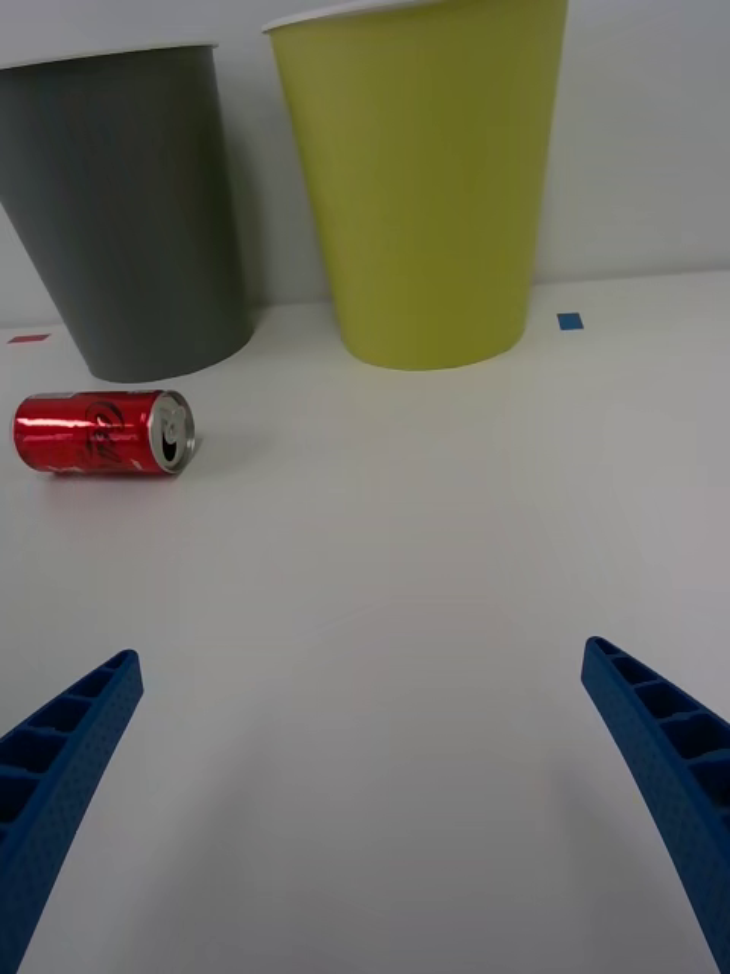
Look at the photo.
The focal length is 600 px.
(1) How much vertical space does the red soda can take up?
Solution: I'd say 5.2 centimeters.
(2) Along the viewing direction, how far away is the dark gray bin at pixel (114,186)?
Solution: It's about 41.7 centimeters away.
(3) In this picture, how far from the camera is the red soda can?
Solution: About 35.6 centimeters from the camera.
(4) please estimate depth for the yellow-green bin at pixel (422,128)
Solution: Close to 35.9 centimeters.
